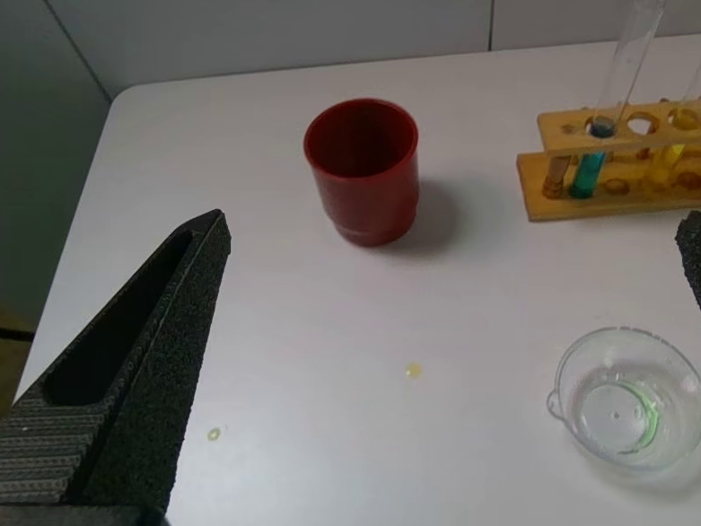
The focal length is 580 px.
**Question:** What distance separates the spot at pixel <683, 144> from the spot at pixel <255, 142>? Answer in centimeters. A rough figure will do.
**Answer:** 36

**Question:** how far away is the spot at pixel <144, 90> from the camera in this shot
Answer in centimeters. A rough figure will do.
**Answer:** 60

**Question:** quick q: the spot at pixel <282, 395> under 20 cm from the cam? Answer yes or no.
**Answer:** no

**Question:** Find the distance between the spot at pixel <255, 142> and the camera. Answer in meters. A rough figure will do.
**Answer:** 0.54

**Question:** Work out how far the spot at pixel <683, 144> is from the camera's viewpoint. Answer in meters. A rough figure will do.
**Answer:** 0.38

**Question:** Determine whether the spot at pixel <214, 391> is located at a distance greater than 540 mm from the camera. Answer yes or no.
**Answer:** no

